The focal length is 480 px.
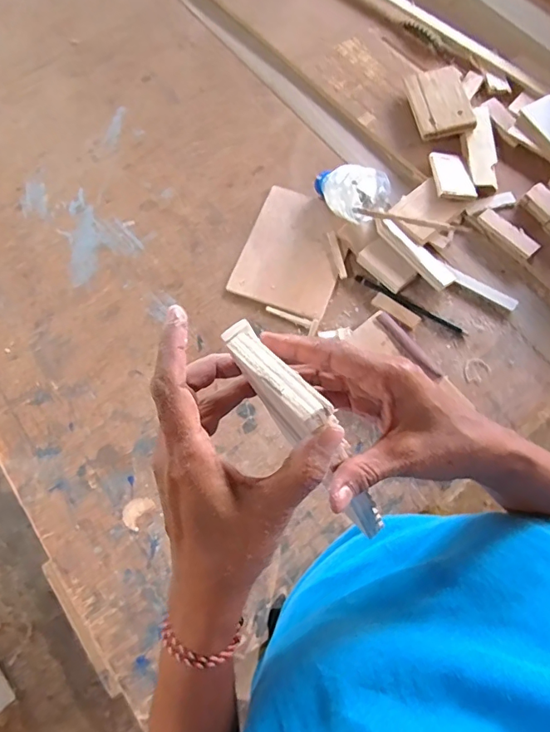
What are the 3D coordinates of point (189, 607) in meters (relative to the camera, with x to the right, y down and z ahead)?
(-0.043, 0.120, 0.240)

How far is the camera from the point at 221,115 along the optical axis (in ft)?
2.323

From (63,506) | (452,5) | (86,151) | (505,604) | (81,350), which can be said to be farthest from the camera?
(452,5)

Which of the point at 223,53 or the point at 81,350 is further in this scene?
the point at 223,53

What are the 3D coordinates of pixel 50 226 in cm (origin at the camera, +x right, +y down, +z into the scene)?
(-30.2, -18.8, 64.5)

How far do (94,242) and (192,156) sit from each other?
0.617 ft

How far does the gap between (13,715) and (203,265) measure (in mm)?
1230

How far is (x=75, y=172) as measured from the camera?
0.678m

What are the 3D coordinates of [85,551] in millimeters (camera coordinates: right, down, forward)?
(-200, 197, 509)

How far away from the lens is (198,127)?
2.304 feet

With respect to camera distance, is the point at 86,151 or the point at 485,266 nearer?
the point at 485,266

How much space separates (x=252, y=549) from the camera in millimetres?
229

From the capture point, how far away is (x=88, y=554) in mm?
508

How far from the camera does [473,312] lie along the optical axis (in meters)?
0.589

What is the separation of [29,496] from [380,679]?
43.7 centimetres

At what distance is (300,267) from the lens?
613mm

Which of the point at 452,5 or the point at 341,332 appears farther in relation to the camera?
the point at 452,5

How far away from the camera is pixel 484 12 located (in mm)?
785

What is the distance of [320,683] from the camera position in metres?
0.242

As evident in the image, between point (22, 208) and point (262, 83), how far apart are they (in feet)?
1.304

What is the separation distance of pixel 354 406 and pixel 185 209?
0.452 m

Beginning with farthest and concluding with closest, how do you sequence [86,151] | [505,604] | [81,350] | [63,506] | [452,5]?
[452,5], [86,151], [81,350], [63,506], [505,604]
